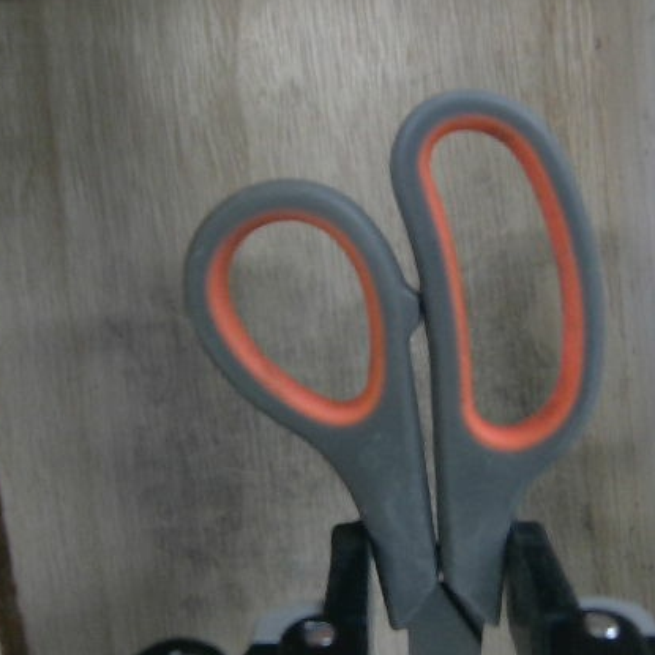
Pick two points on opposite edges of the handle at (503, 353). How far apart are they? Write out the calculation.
Actual span ≈ 3.5 cm
Edge pixels: (432, 363), (602, 340)
Span in pixels = √((602 − 432)² + (363 − 340)²) = 172 px
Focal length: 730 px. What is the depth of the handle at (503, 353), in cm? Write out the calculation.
Depth = focal length × actual span ÷ span in pixels = 730 × 3.5 ÷ 172 = 14.9 cm
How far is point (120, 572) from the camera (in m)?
0.210
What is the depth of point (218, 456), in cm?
20.9
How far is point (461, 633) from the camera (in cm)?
15.3
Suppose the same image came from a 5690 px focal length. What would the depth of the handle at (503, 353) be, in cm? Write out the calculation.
Depth = focal length × actual span ÷ span in pixels = 5690 × 3.5 ÷ 172 = 115.8 cm
